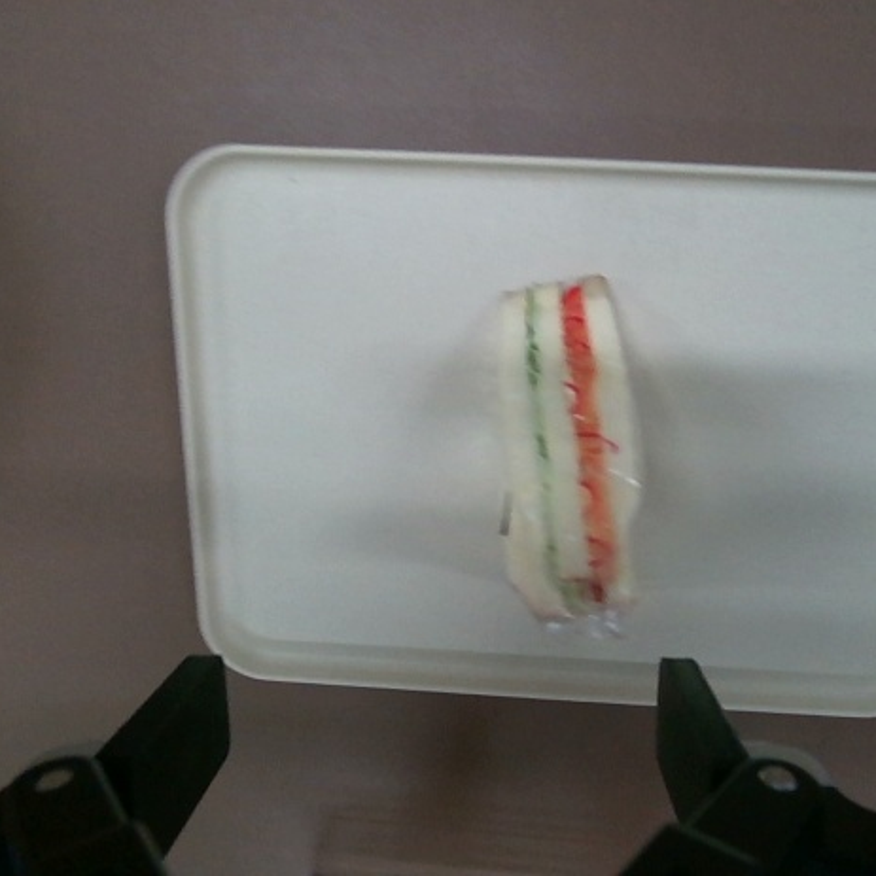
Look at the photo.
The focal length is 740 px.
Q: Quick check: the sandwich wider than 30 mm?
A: yes
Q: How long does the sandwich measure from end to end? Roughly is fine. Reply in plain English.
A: Around 151 mm, longest side.
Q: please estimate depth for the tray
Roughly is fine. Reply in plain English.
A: Somewhere near 346 mm.
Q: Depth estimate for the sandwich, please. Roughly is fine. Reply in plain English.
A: The depth is 314 mm.
